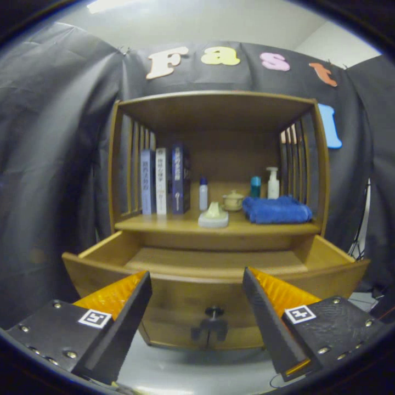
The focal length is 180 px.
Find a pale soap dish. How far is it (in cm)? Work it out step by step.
Pixel: (213, 217)
Edges: (199, 214), (228, 214)
Span in pixels = 228 - 199 = 29 px
Actual span ≈ 7.1 cm
Distance from the camera = focal length * actual span / span in pixels = 180 * 7.1 / 29 = 44.1 cm
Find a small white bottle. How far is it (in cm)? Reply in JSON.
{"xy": [202, 195], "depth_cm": 64.7}
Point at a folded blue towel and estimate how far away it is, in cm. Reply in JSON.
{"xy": [277, 211], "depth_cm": 43.0}
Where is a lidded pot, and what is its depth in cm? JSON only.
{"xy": [232, 201], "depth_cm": 62.3}
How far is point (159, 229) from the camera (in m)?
0.423
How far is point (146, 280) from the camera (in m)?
0.129
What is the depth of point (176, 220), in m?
0.507
